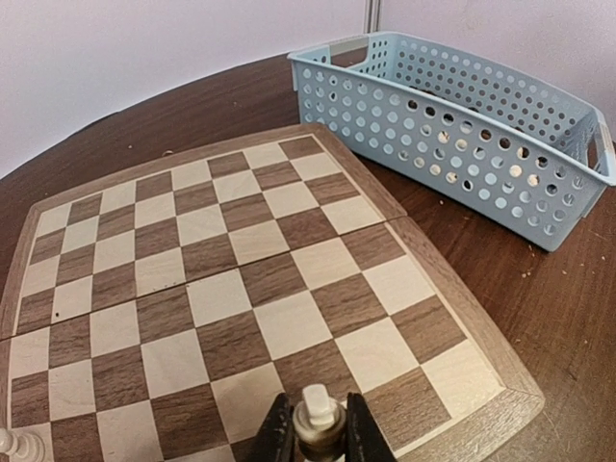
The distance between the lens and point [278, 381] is 133 mm.
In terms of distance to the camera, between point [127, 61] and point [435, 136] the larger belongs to point [127, 61].
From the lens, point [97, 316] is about 149 mm away.
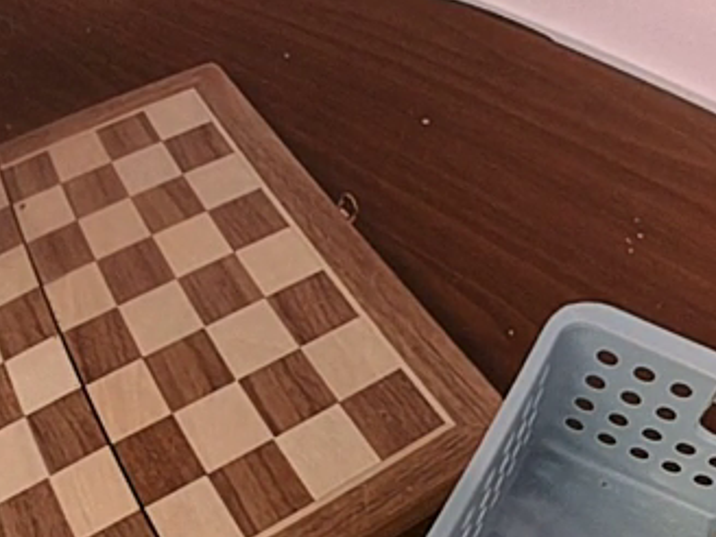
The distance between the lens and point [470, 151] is 420 mm.
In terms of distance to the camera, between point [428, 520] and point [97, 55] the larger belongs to point [97, 55].
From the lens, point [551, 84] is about 465 mm away.
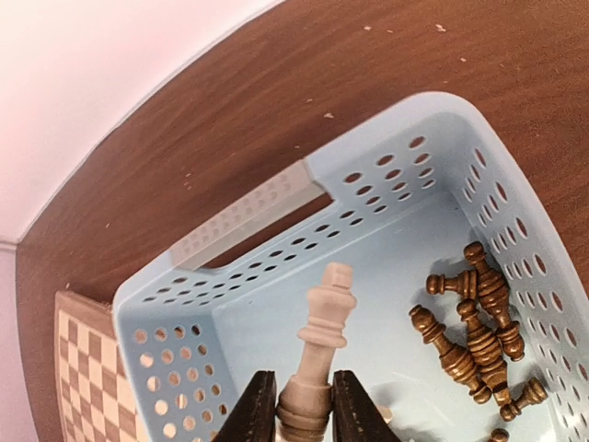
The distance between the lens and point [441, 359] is 143 mm.
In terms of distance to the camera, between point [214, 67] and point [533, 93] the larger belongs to point [214, 67].
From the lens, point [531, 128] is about 151 mm away.
